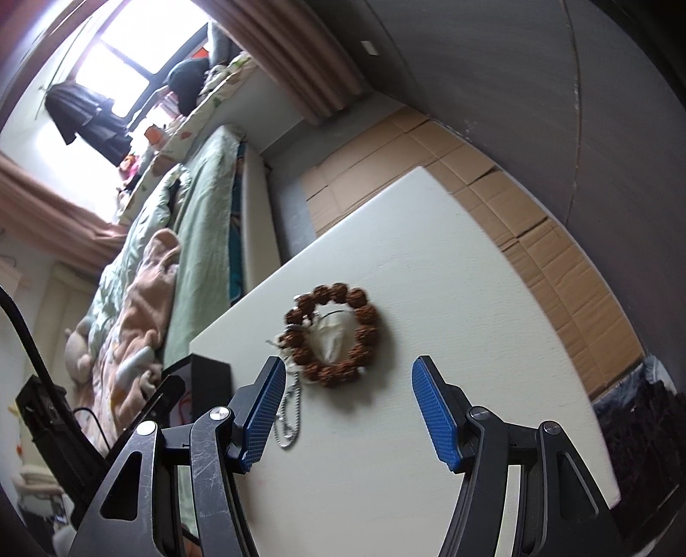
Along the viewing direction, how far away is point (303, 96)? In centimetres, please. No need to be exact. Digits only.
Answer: 115
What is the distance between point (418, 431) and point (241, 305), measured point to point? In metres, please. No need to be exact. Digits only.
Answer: 0.28
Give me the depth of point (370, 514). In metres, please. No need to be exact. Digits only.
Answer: 0.16
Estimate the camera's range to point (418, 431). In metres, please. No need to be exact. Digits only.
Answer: 0.17
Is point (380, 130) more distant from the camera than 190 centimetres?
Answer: no
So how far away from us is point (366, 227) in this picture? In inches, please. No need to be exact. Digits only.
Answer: 11
